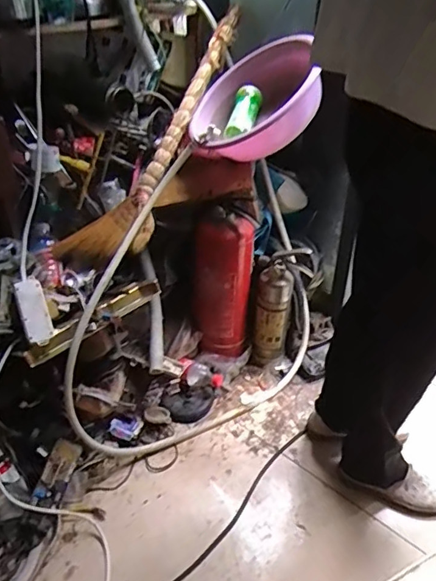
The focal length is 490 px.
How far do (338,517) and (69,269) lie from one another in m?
0.825

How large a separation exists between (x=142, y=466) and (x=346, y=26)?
943mm

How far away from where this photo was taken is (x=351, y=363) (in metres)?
1.005

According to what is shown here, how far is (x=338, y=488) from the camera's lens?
1.081 meters

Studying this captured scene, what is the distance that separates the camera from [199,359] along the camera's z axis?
4.359ft

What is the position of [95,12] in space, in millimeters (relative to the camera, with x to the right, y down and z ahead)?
(-301, -681, 1194)

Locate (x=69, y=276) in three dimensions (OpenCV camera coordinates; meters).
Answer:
(-0.355, -0.033, 1.158)

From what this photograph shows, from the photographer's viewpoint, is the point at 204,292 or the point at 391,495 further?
the point at 204,292

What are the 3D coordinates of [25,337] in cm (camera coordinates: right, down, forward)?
(-38.8, 9.5, 97.3)

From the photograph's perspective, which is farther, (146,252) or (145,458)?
(146,252)

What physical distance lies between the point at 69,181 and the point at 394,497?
102.6 centimetres

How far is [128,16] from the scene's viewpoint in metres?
1.217

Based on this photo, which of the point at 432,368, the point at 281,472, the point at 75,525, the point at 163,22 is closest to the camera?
the point at 432,368

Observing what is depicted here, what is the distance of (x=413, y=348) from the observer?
0.817m

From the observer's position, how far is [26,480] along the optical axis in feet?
3.379

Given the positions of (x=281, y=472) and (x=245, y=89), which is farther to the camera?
(x=245, y=89)

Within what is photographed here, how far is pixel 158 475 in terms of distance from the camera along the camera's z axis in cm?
109.4

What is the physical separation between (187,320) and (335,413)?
0.448m

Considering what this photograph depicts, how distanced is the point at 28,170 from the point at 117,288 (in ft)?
1.117

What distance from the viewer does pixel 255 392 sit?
1.301 m

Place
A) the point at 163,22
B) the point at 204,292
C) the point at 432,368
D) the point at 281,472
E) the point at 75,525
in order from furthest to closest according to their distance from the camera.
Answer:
1. the point at 163,22
2. the point at 204,292
3. the point at 281,472
4. the point at 75,525
5. the point at 432,368

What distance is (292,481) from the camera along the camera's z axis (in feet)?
3.571

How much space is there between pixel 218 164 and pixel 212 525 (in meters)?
0.813
